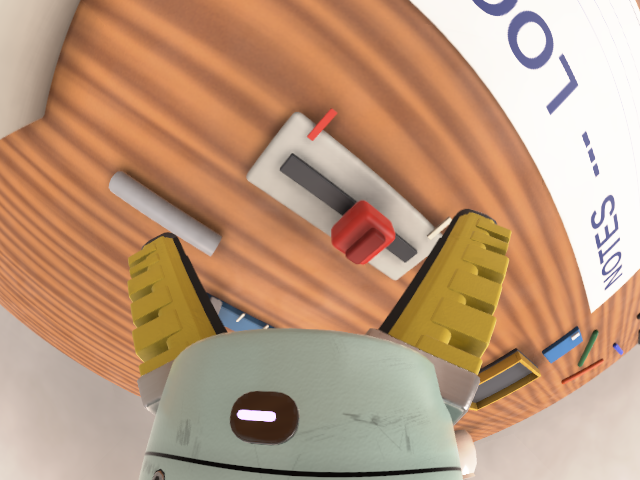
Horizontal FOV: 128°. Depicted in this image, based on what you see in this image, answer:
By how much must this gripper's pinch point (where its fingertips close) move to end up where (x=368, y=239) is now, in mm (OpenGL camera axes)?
(27, 4, -22)

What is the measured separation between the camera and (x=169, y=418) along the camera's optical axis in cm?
3.7

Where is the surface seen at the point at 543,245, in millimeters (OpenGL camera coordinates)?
(193, -5, -195)

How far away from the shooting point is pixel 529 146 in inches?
5.70

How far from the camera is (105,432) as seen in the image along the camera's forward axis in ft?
1.98

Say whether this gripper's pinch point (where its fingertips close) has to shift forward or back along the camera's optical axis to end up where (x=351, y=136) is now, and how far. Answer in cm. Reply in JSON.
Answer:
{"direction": "forward", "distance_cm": 3.3}

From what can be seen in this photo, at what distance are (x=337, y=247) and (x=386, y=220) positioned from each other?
3.1cm

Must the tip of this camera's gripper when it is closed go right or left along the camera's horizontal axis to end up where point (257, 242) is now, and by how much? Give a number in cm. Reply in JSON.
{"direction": "left", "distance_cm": 4.1}

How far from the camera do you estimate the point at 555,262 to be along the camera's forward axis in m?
0.21

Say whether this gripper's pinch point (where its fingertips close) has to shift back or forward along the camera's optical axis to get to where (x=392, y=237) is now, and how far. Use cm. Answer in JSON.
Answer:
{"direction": "forward", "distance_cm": 2.9}

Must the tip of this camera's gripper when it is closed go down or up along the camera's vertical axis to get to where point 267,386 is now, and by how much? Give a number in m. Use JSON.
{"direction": "down", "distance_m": 0.017}

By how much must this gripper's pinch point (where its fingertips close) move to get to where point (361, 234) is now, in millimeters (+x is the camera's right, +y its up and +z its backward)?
(24, 7, -27)

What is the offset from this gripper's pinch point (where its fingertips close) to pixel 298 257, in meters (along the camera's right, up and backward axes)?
(-0.013, -0.008, -0.085)

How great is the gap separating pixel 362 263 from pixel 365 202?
0.112 feet

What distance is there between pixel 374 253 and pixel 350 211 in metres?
0.03

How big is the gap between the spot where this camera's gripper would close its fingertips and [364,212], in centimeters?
3.8

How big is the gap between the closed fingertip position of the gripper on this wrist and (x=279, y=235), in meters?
0.08

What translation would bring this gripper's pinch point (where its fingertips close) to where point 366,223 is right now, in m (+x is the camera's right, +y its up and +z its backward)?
(0.026, 0.012, -0.023)

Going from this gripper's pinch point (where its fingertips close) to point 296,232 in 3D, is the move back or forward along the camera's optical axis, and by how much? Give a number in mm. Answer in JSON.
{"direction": "forward", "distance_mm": 72}

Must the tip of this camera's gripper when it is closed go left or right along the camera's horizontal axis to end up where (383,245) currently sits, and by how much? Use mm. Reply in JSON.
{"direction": "right", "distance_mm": 36}
